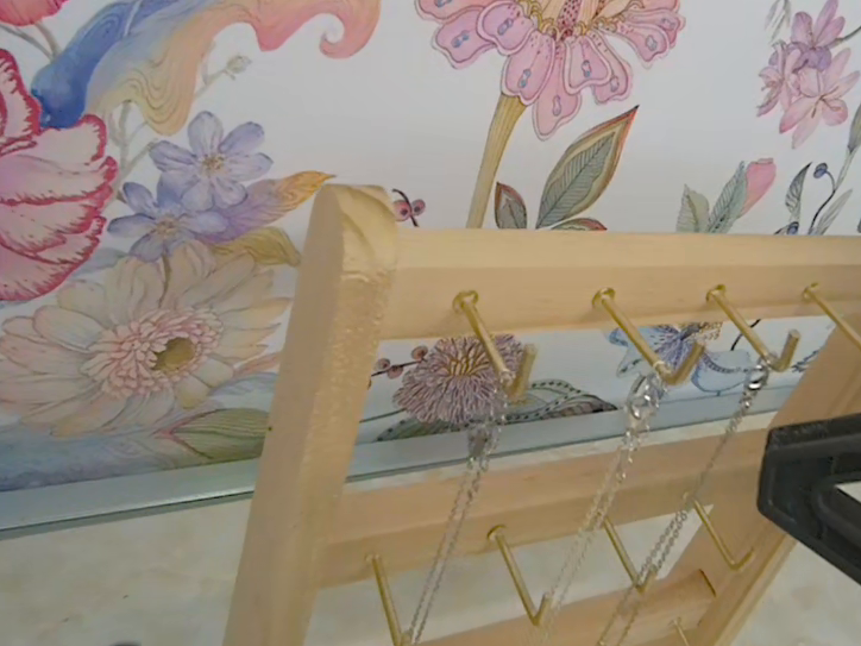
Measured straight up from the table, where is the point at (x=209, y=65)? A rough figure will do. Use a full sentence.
Relative to the table, the height of the point at (x=209, y=65) is 21 centimeters.
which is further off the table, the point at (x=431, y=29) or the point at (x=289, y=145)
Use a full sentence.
Of the point at (x=431, y=29) and the point at (x=289, y=145), the point at (x=431, y=29) is higher.
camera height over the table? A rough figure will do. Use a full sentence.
The camera is 38 centimeters above the table.
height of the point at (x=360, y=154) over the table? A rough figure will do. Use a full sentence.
Relative to the table, the height of the point at (x=360, y=154) is 18 centimeters.
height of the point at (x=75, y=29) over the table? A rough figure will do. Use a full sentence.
Relative to the table, the height of the point at (x=75, y=29) is 22 centimeters.
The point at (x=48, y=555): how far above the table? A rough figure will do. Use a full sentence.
Measured up from the table, the point at (x=48, y=555) is at 0 centimeters.
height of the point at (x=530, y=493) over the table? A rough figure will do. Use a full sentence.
Measured up from the table, the point at (x=530, y=493) is at 18 centimeters.
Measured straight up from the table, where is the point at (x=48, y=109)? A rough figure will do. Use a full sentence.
Relative to the table, the height of the point at (x=48, y=109) is 19 centimeters.
